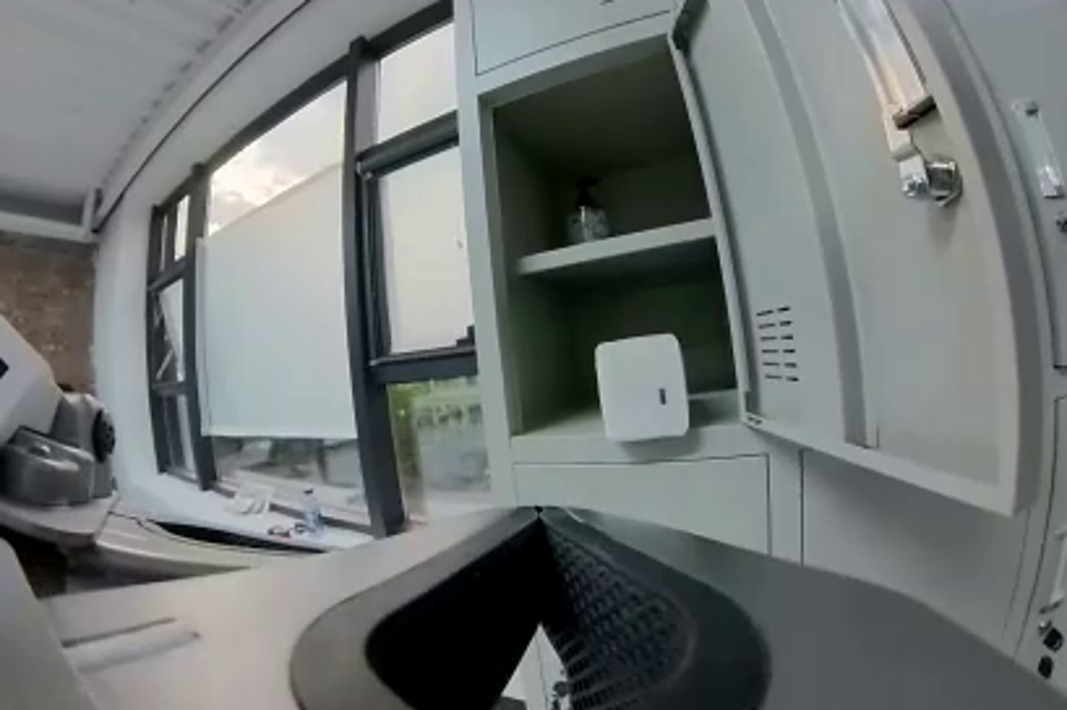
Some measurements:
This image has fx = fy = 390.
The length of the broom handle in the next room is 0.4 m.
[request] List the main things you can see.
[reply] Cabinets, shelves, pump bottle, white rounded object, windows, blind, plastic bottle, gripper
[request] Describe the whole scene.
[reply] The view shows a room with dark-framed windows on the left and pale metal cabinets on the right. One cabinet door is open, showing shelves that hold a pump bottle and a white object with rounded corners. A dark, open gripper fills the bottom of the view.
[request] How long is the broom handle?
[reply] 0.4 m
[request] How wide is the object near (645, 385), for grasping purposes in centimeters?
[reply] 7.6 cm.
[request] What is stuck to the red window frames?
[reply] The window frames are dark grey or black, not red, and nothing is clearly stuck to them.
